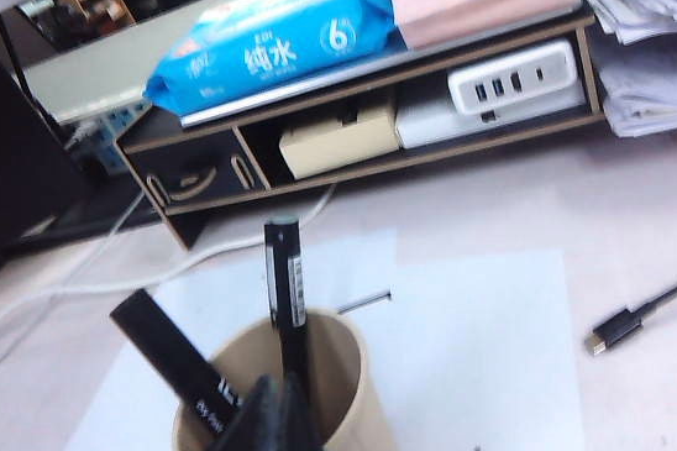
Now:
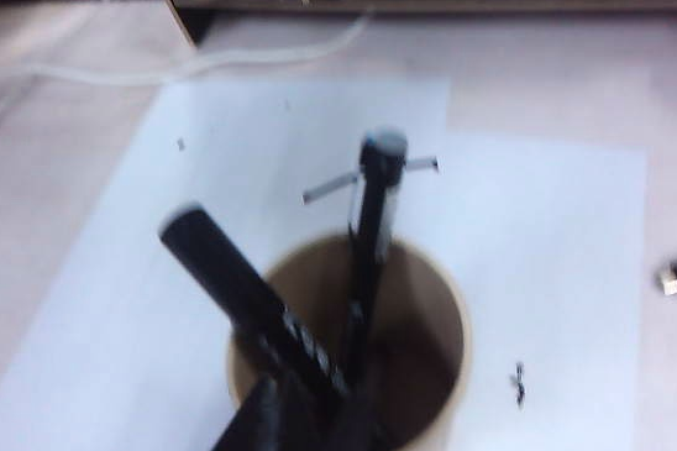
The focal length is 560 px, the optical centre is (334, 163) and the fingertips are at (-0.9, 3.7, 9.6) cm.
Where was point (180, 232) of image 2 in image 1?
[127, 310]
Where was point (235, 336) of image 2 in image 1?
[181, 411]
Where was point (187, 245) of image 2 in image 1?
[133, 320]
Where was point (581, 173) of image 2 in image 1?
[509, 277]
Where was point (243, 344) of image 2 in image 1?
[188, 417]
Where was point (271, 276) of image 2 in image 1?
[212, 359]
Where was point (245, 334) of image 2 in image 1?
[187, 405]
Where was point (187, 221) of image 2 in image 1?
[132, 299]
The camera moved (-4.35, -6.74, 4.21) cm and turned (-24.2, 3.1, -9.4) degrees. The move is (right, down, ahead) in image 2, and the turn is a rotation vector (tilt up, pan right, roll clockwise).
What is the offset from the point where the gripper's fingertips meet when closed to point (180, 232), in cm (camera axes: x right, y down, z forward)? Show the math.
Same point in image 1: (127, 310)
Lens distortion: small
With the camera's turn undone = (127, 310) rotated by (24.2, -3.1, 9.4) degrees = (91, 32)
Shift in y = 32 - 232 = -200 px
Pixels from centre = 32 - 163 = -131 px
Depth = (focal length * move down - pixels from centre * move ahead) / shift = (560 * (-6.74) - (-131) * 4.21) / (-200) = (-3774.4 - (-551.51)) / (-200) = -3222.89 / (-200) = 16.1 cm
Right of the camera = (x - centre x) * depth / focal length = (180 - 334) * 16.1 / 560 = -4.4 cm
Down from the camera = (y - centre y) * depth / focal length = (232 - 163) * 16.1 / 560 = 2.0 cm
Offset = (right, down, depth) - fingertips = (-4.4, 2.0, 16.1) - (-0.9, 3.7, 9.6) = (-3.5, -1.7, 6.5) cm
Is that point where the fingertips would close? no
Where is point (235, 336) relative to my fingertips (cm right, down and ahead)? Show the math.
Same point in image 1: (181, 411)
Lens distortion: small
With the camera's turn undone = (181, 411) rotated by (24.2, -3.1, 9.4) degrees = (144, 134)
Shift in y = 134 - 336 = -202 px
Pixels from centre = 134 - 163 = -29 px
Depth = (focal length * move down - pixels from centre * move ahead) / shift = (560 * (-6.74) - (-29) * 4.21) / (-202) = (-3774.4 - (-122.09)) / (-202) = -3652.31 / (-202) = 18.1 cm
Right of the camera = (x - centre x) * depth / focal length = (235 - 334) * 18.1 / 560 = -3.2 cm
Down from the camera = (y - centre y) * depth / focal length = (336 - 163) * 18.1 / 560 = 5.6 cm
Offset = (right, down, depth) - fingertips = (-3.2, 5.6, 18.1) - (-0.9, 3.7, 9.6) = (-2.3, 1.9, 8.5) cm
Is that point where the fingertips would close? no
